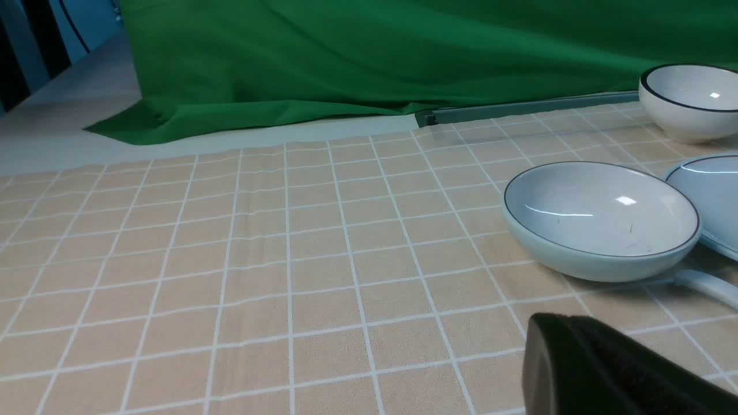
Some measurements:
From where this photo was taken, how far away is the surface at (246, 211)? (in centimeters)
It's roughly 47.1 centimeters from the lens.

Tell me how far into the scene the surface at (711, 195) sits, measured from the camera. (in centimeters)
42.9 centimeters from the camera.

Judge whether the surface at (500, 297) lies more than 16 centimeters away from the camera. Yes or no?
Yes.

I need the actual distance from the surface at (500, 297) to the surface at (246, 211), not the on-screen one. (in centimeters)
Somewhere around 23.9 centimeters.

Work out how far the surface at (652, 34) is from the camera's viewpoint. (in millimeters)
It's roughly 631 millimeters from the lens.

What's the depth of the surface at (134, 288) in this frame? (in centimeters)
I'd estimate 38.8 centimeters.

